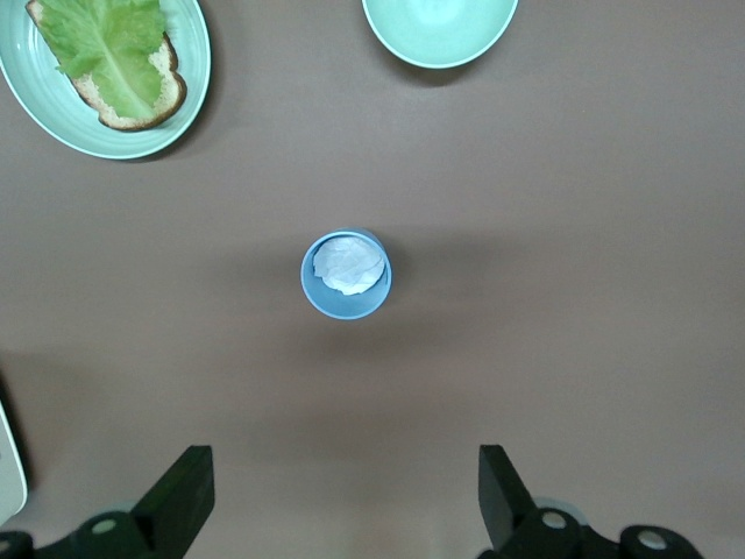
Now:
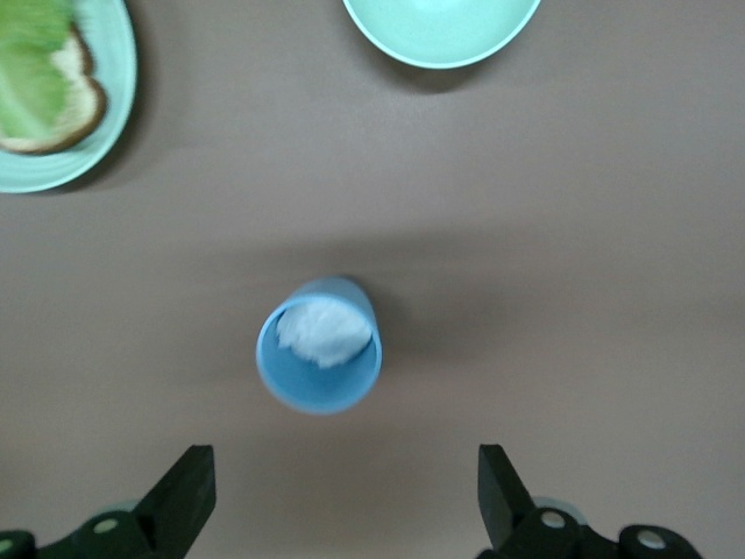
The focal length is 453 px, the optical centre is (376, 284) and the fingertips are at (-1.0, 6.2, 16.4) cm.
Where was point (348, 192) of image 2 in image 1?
[367, 163]
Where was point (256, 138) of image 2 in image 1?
[297, 119]
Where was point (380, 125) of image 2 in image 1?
[392, 110]
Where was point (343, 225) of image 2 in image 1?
[363, 189]
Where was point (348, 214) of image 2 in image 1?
[367, 180]
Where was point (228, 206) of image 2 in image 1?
[274, 173]
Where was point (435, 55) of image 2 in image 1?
[435, 57]
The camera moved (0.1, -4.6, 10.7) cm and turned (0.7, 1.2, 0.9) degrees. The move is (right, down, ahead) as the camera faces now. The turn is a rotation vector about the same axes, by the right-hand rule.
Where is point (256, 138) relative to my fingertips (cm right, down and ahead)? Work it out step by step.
In image 1: (297, 119)
Lens distortion: small
With the camera's turn undone = (297, 119) rotated by (-0.7, -1.2, -0.9) degrees = (285, 126)
Disparity in x = 285 - 256 = 29 px
Pixels from centre = 285 - 376 = -91 px
Depth = (focal length × move right - pixels from centre × move ahead) / disparity = (453 × 0.1 - (-91) × 10.7) / 29 = (45.3 - (-973.7)) / 29 = 1019 / 29 = 35.1 cm
Right of the camera ≈ -9.4 cm
Down from the camera ≈ -11.5 cm
Offset = (right, down, depth) - fingertips = (-9.4, -11.5, 35.1) - (-1.0, 6.2, 16.4) = (-8.4, -17.7, 18.7) cm
Would the fingertips close on that exact spot? no
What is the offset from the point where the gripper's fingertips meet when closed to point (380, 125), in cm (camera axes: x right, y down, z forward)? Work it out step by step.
In image 1: (392, 110)
Lens distortion: small
With the camera's turn undone = (392, 110) rotated by (-0.7, -1.2, -0.9) degrees = (380, 116)
Disparity in y = 116 - 125 = -9 px, too small to triangulate
Estimated depth ≈ 34.7 cm
Right of the camera = (x - centre x) × depth / focal length = (380 - 376) × 34.7 / 453 = 0.3 cm
Down from the camera = (y - centre y) × depth / focal length = (125 - 284) × 34.7 / 453 = -12.2 cm
Offset = (right, down, depth) - fingertips = (0.3, -12.2, 34.7) - (-1.0, 6.2, 16.4) = (1.3, -18.4, 18.3) cm
Would the fingertips close on that exact spot? no
